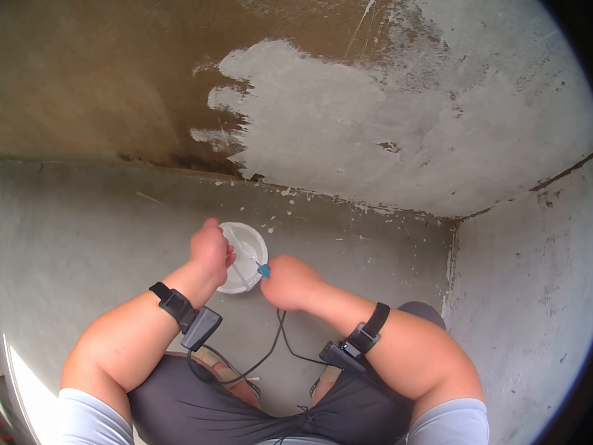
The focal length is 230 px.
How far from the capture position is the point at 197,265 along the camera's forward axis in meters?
0.311

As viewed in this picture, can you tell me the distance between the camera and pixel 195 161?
58.7 cm

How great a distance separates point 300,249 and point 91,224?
2.525 feet

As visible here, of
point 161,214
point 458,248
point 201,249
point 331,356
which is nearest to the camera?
point 331,356

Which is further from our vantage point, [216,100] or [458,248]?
[458,248]

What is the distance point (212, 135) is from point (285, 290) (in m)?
0.357

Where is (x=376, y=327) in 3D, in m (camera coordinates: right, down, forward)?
(0.106, 0.133, 0.258)

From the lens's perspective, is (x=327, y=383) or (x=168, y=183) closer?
(x=327, y=383)

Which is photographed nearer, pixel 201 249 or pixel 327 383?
pixel 201 249

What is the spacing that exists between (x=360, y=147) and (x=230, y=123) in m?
0.265

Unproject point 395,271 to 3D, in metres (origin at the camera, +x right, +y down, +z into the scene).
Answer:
(0.339, 0.164, 0.709)

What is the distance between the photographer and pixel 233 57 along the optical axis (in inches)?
9.55

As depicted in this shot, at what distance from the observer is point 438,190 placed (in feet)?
1.839

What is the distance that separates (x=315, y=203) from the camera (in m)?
0.717

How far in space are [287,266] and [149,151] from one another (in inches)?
20.15

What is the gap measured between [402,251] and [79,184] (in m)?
1.287

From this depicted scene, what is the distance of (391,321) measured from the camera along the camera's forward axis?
0.853 feet

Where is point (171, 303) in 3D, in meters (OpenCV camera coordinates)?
(-0.163, 0.109, 0.255)

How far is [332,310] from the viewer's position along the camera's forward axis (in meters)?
0.285

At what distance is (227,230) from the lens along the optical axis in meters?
0.497

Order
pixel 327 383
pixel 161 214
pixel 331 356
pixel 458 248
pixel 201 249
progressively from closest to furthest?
pixel 331 356 → pixel 201 249 → pixel 327 383 → pixel 161 214 → pixel 458 248

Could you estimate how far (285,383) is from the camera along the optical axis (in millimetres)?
603

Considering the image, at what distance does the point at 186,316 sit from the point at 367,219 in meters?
0.618
